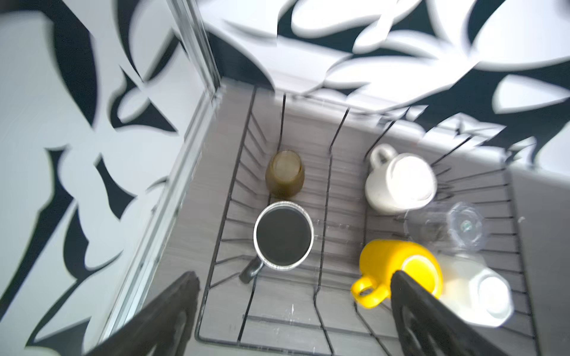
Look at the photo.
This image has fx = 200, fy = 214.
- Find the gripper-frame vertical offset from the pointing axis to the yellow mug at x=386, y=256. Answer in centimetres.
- For the arm to point straight at the yellow mug at x=386, y=256, its up/down shift in the gripper's frame is 13.9 cm down.
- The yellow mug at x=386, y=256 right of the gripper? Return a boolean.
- true
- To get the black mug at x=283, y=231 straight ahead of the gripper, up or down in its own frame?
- In the gripper frame, pointing straight at the black mug at x=283, y=231 requires the gripper to move down.
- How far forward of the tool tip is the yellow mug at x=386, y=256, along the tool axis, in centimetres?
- Along the tool axis, the yellow mug at x=386, y=256 sits beyond the tool tip by 13.8 cm.
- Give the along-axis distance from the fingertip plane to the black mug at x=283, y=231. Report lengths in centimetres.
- In the gripper's forward direction, the gap from the tips to the black mug at x=283, y=231 measures 13.9 cm.
